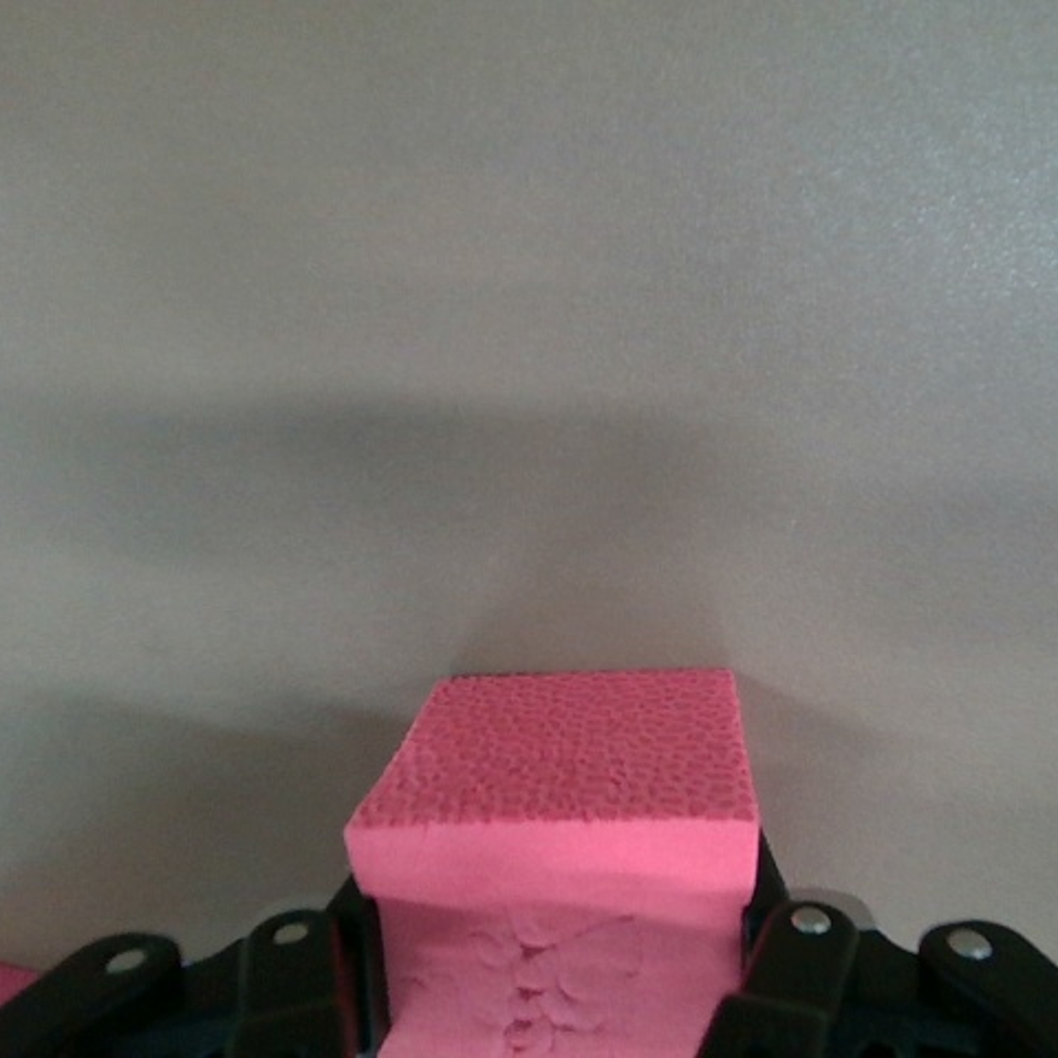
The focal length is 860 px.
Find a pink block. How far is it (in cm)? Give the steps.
Position in the image: (554, 838)
Edge pixels: (353, 864), (754, 864)
Size in pixels = 754 − 353 = 401 px
True size ≈ 5.4 cm
Distance from the camera = focal length × true size ÷ size in pixels = 860 × 5.4 ÷ 401 = 11.6 cm
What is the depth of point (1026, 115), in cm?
14.6
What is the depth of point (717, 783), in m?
0.122
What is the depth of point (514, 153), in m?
0.155
